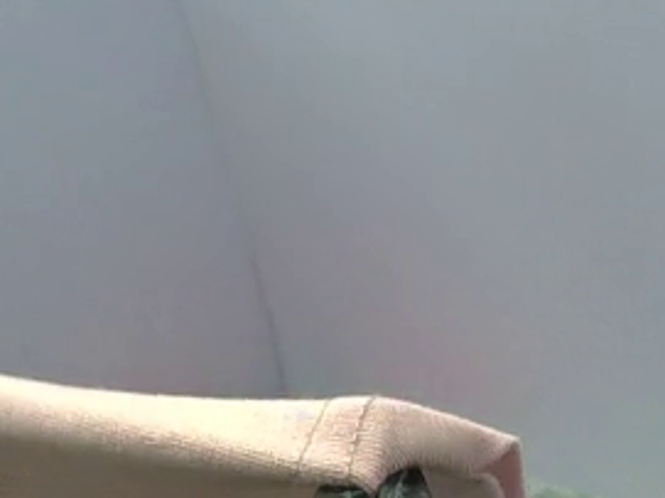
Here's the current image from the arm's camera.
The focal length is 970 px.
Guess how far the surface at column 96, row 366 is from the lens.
about 1.056 meters
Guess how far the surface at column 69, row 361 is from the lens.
about 1.033 meters
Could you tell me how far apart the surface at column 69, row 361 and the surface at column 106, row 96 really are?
about 0.277 meters
